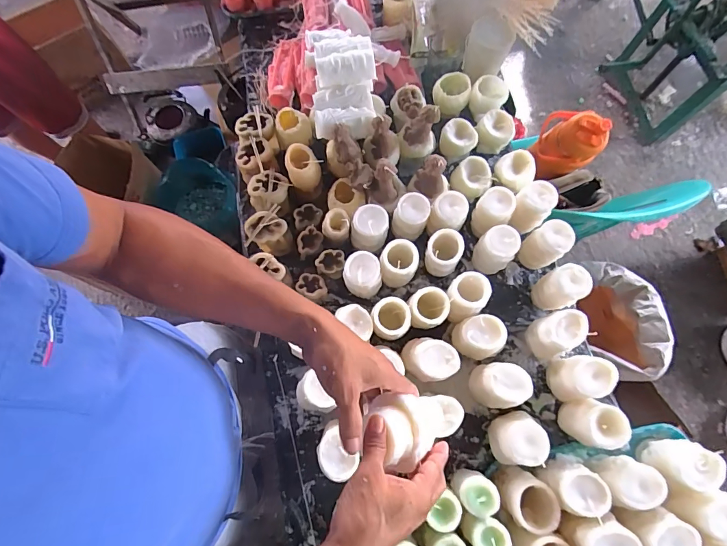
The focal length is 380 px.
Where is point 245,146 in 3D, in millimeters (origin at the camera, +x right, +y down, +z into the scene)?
(-219, -235, 716)

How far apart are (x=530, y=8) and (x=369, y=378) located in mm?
765

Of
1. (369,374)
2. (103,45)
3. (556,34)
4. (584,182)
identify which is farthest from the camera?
(556,34)

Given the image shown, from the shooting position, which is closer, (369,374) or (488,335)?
(369,374)

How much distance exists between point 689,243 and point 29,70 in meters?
2.203

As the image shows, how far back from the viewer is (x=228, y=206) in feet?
4.338

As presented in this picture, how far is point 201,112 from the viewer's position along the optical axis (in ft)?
4.857

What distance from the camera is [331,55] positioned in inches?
26.60

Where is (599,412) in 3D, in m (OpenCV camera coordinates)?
(0.344, 0.203, 0.561)

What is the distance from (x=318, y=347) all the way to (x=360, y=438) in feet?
0.324

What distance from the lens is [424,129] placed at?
2.281 feet

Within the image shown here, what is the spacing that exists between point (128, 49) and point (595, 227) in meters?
1.866

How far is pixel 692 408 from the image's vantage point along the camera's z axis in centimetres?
128.1

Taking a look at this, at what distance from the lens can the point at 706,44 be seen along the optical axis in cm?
129.2

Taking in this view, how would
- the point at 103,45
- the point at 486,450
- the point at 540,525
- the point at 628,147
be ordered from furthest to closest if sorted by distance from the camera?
the point at 628,147
the point at 103,45
the point at 486,450
the point at 540,525

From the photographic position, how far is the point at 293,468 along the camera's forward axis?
630mm

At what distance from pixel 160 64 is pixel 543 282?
57.12 inches

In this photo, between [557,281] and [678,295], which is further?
[678,295]

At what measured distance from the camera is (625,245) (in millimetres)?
1479

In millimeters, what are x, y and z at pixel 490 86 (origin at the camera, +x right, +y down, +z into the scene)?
(262, -381, 790)

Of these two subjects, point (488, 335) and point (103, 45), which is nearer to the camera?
point (488, 335)

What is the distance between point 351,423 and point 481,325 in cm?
30.9

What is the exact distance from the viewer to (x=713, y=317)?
54.61 inches
